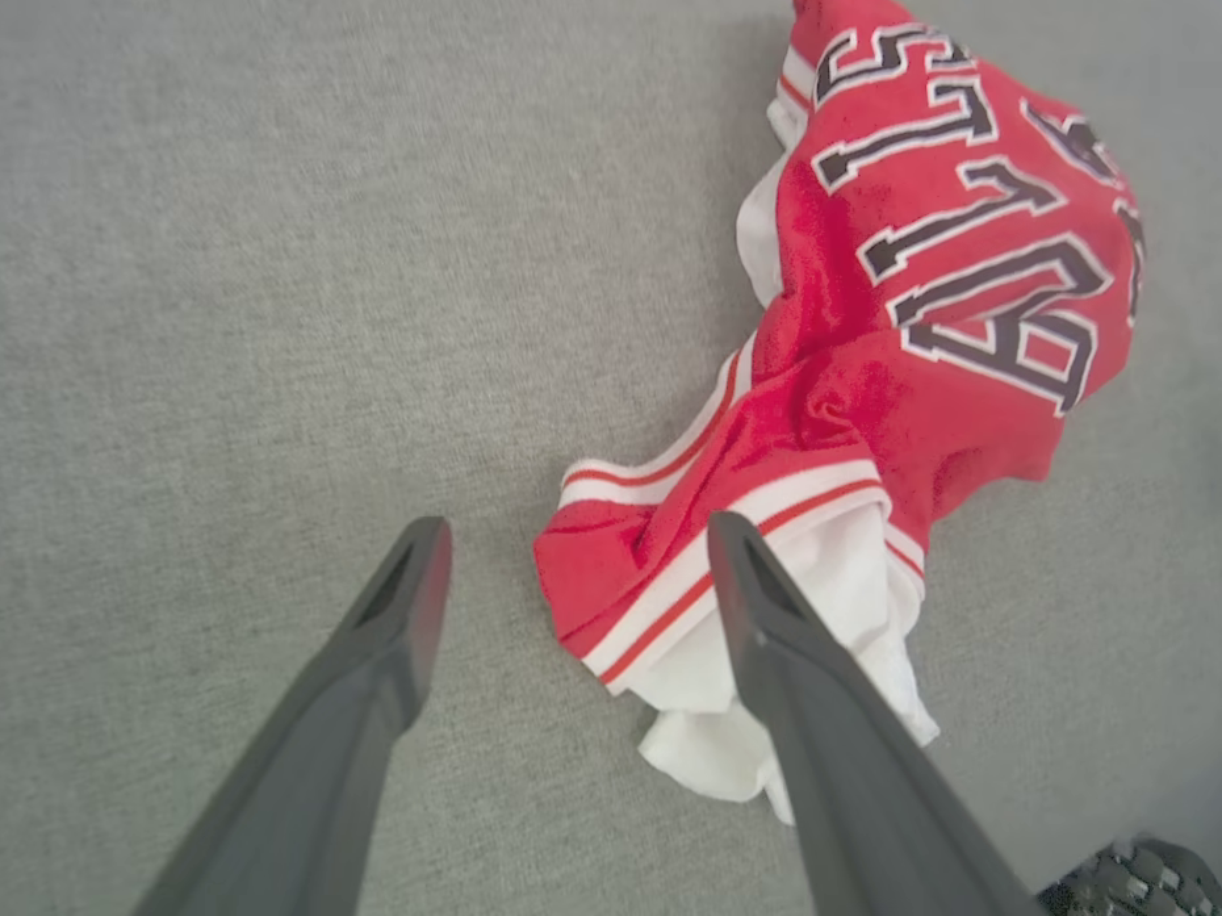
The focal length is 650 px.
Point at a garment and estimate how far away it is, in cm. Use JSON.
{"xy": [934, 298], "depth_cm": 19.1}
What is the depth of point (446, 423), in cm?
19.5
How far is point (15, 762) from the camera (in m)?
0.148
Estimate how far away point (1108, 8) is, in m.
0.437
